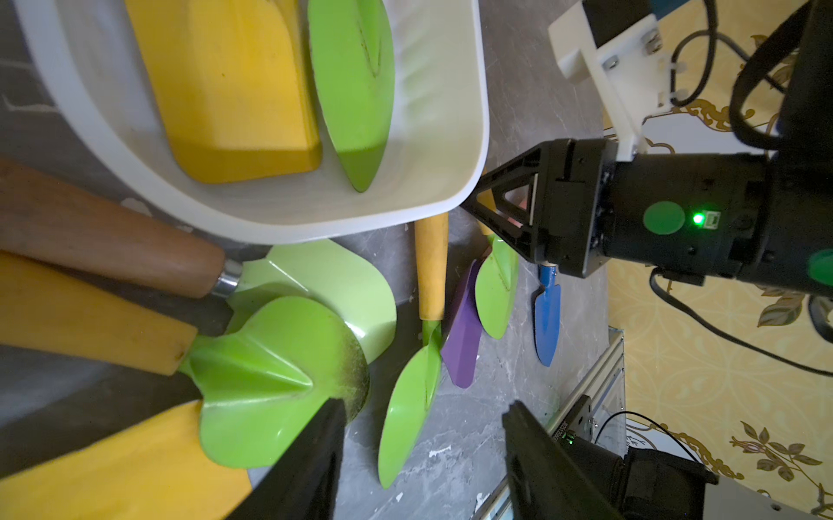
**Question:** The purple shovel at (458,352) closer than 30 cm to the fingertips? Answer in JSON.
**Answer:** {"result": true}

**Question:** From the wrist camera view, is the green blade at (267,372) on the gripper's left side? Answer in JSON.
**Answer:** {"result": true}

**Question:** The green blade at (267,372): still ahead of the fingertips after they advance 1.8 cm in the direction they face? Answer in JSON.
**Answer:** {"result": true}

